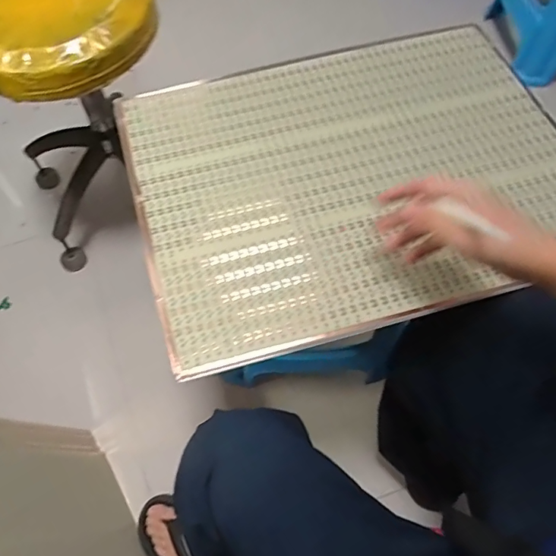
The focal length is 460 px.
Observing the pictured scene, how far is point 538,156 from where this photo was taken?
59.8 centimetres

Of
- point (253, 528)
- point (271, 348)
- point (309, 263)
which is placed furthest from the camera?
point (309, 263)

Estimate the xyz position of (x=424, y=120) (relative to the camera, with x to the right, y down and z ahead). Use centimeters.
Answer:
(18.0, -19.3, 62.4)

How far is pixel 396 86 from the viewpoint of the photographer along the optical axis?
0.656 m

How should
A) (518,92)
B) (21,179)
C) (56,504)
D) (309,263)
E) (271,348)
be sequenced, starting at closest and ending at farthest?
(271,348) → (309,263) → (56,504) → (518,92) → (21,179)

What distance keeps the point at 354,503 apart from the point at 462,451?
184 mm

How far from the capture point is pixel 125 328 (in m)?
0.961

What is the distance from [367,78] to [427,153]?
148 millimetres

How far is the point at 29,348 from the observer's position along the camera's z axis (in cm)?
94.4

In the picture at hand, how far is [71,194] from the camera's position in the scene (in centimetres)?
96.0

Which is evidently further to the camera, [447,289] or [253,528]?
[447,289]

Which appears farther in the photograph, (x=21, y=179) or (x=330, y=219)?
(x=21, y=179)

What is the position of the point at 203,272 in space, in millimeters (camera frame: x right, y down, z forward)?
(-83, -4, 500)

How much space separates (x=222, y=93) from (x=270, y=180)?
0.545 feet

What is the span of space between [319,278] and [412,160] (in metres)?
0.205

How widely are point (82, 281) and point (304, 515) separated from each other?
0.821 m

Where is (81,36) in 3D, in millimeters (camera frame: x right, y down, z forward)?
(-290, -348, 700)

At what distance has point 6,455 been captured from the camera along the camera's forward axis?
1.841ft

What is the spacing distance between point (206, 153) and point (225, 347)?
263mm

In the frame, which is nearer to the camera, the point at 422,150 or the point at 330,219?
the point at 330,219

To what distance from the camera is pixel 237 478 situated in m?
0.393

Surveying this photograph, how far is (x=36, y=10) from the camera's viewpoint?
2.381 ft

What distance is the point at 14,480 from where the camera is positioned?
541 millimetres
